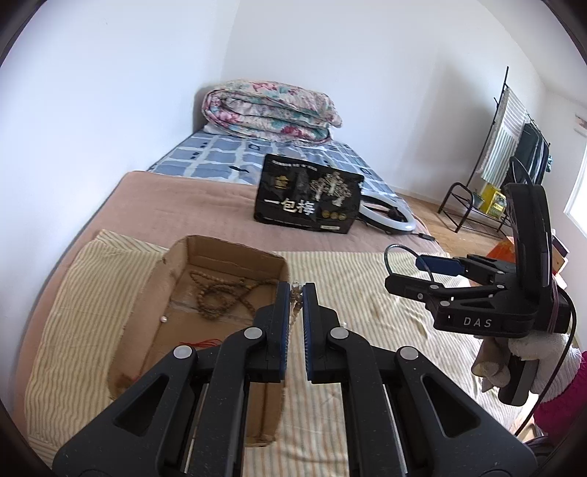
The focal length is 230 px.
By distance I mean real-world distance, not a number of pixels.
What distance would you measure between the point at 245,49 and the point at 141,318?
5.450 ft

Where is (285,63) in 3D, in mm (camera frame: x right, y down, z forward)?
(-62, -1172, 1260)

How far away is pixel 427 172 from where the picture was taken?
1.873 metres

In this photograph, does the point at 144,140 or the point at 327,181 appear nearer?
the point at 327,181

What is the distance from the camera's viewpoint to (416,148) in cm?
172.7

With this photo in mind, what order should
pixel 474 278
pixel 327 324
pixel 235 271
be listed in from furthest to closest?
pixel 235 271, pixel 474 278, pixel 327 324

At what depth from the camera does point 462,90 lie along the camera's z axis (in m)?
1.357

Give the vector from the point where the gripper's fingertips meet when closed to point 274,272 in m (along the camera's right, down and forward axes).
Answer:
(-0.030, 0.028, 0.216)

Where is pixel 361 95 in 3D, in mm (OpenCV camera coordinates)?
(514, -1038, 1439)

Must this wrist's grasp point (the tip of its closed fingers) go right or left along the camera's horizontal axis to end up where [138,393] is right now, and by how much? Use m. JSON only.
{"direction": "left", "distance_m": 0.044}

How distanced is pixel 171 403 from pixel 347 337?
0.062m

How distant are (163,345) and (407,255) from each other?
0.558 meters

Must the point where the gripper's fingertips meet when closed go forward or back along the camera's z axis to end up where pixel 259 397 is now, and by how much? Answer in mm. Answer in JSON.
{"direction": "forward", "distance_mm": 82}

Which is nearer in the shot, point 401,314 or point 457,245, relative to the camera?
point 401,314

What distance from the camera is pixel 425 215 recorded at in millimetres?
1743

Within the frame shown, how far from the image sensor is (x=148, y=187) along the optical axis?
1.614 ft

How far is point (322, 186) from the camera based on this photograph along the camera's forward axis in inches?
19.44

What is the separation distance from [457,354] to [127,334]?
52.8 cm

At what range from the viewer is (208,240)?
0.324m

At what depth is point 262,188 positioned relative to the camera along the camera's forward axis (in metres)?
0.470

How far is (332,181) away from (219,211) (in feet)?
0.876

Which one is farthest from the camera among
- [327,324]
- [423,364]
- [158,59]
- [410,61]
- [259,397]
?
[410,61]

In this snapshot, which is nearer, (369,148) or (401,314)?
(401,314)

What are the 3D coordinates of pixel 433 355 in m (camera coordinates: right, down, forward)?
(0.249, 0.221, 0.303)

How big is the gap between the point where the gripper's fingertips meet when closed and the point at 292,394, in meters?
0.193

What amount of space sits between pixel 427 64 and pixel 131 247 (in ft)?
7.266

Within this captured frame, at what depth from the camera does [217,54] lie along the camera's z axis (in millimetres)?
993
